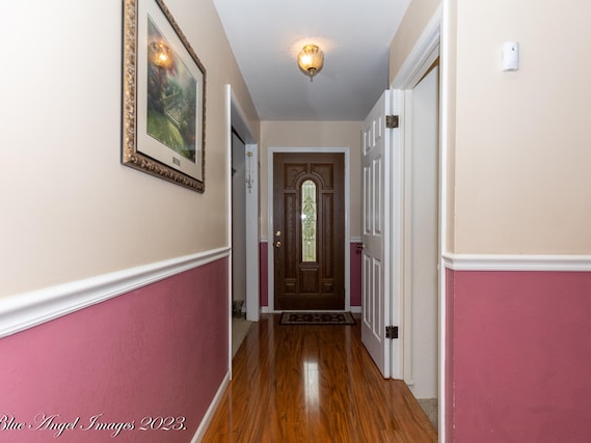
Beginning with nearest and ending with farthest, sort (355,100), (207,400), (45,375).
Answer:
(45,375) < (207,400) < (355,100)

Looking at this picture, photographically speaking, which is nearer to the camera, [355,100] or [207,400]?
[207,400]

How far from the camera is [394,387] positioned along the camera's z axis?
7.57ft

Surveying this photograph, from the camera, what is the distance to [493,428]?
1.41 meters

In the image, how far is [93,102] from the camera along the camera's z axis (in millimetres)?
863

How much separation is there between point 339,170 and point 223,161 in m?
2.24

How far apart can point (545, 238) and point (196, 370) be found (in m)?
1.57

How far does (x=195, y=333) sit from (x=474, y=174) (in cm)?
137

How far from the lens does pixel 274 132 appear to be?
431cm

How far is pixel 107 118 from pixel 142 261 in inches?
17.6

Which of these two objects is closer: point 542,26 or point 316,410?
point 542,26

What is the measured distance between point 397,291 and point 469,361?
966 mm

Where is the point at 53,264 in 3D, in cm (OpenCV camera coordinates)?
(-50, 9, 72)

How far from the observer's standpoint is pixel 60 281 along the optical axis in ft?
2.44

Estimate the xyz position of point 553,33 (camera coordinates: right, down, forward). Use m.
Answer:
(0.97, -0.71, 1.38)

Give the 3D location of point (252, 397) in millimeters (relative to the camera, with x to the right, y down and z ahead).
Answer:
(-259, 1068, 2160)

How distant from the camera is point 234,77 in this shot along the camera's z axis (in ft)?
8.68

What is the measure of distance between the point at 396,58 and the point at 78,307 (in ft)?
7.60

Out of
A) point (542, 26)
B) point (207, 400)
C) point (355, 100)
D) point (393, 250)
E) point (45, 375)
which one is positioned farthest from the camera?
point (355, 100)

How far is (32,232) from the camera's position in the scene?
66 centimetres

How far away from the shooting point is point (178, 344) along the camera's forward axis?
142 centimetres

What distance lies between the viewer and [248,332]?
3498 mm

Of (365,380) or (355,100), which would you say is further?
(355,100)
